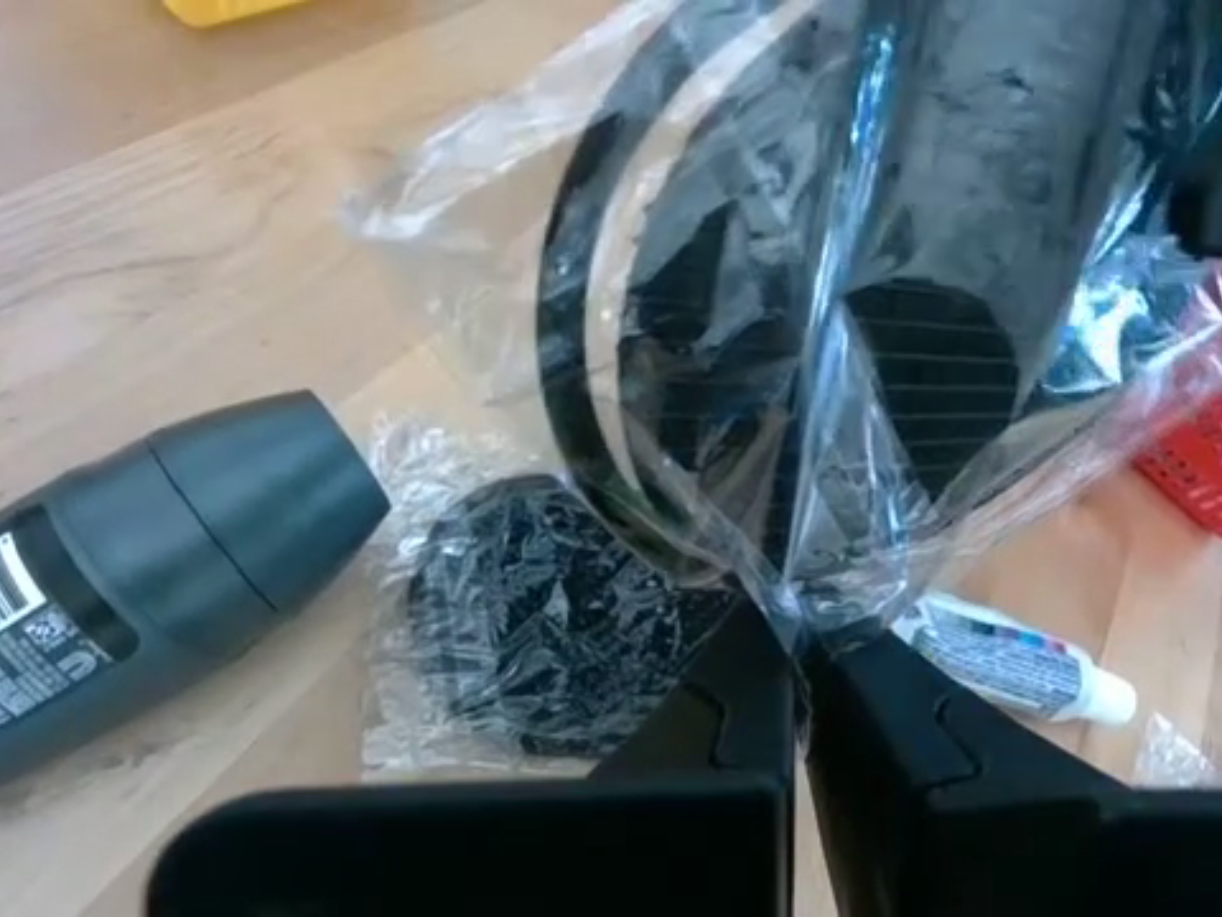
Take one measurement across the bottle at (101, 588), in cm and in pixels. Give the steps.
True size: about 4.4 cm
Opposite edges: (46, 488), (162, 700)
Apparent size = sqrt((162 - 46)^2 + (700 - 488)^2) = 242 px
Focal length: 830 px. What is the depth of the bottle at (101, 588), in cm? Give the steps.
Depth = focal length * true size / apparent size = 830 * 4.4 / 242 = 15.1 cm
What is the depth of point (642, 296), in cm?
8.2
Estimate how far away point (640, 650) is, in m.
0.208
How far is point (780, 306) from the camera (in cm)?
8.3
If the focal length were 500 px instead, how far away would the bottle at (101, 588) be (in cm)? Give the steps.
Depth = focal length * true size / apparent size = 500 * 4.4 / 242 = 9.1 cm
